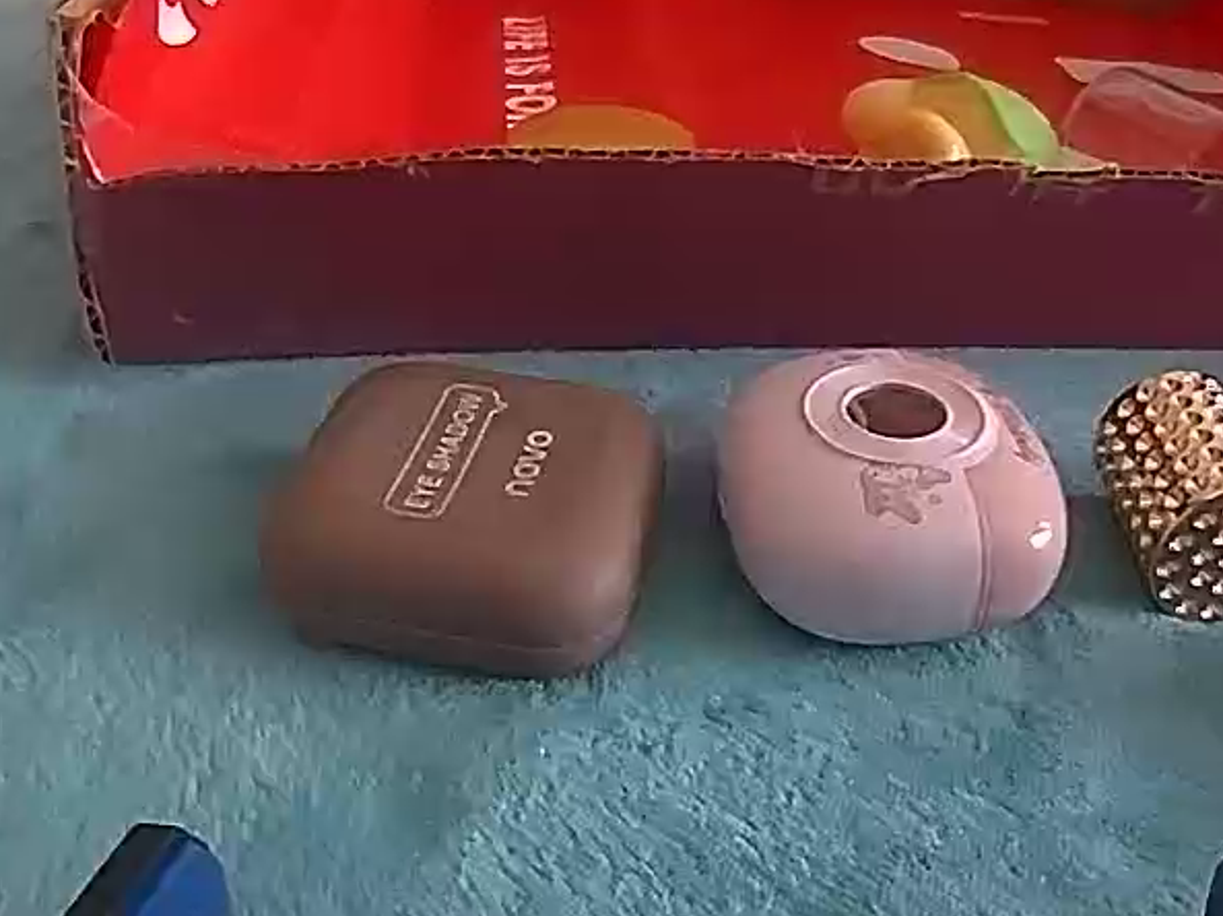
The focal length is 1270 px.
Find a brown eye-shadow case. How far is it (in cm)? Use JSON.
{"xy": [465, 516], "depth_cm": 15.4}
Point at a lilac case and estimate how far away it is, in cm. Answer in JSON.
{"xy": [887, 496], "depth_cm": 15.8}
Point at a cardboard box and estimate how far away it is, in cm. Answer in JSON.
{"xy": [846, 269], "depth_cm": 21.1}
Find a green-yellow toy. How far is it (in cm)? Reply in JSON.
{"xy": [939, 118], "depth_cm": 23.6}
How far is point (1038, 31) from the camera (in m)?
0.417
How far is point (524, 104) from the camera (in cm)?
31.0
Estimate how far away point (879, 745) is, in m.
0.152
